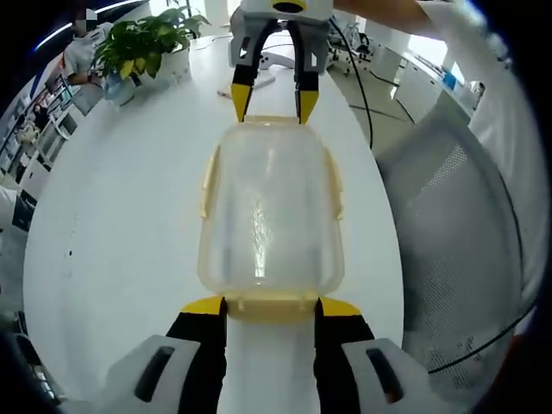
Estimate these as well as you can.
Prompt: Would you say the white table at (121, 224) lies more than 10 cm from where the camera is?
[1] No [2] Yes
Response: 2

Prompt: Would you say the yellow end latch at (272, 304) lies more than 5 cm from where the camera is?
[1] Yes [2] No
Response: 1

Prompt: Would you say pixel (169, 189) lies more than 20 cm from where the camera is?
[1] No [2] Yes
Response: 2

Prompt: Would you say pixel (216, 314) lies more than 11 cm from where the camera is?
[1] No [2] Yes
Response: 1

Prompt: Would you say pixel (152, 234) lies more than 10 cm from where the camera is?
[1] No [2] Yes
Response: 2

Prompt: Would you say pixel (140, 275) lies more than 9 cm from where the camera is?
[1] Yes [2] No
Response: 1

